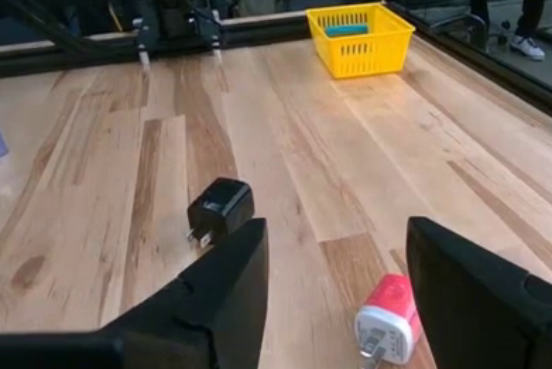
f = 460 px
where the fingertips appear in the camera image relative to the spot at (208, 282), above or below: above
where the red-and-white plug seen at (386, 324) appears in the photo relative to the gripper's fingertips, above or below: below
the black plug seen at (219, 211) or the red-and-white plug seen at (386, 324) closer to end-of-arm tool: the red-and-white plug
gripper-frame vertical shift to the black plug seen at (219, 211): down: 8.7 cm
